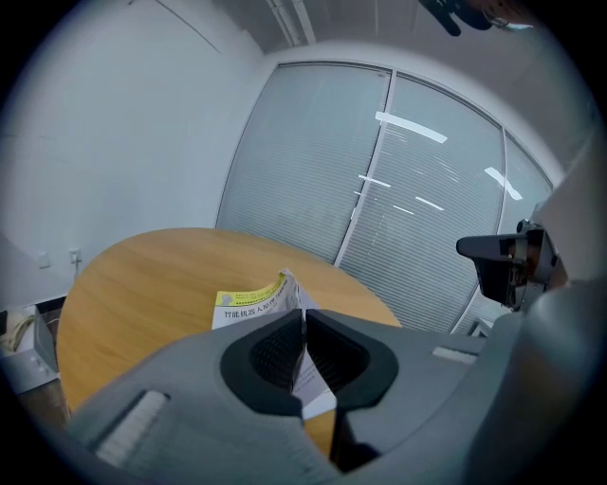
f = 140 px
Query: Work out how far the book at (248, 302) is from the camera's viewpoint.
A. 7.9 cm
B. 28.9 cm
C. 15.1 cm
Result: B. 28.9 cm
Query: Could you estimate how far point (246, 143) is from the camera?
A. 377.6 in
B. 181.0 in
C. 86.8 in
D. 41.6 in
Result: D. 41.6 in
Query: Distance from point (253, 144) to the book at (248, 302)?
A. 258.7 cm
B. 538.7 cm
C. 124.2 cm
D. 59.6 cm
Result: C. 124.2 cm
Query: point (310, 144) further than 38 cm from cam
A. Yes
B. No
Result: A. Yes
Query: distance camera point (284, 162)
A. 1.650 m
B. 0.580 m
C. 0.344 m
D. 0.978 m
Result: D. 0.978 m
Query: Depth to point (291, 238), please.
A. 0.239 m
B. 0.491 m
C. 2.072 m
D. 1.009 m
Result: D. 1.009 m
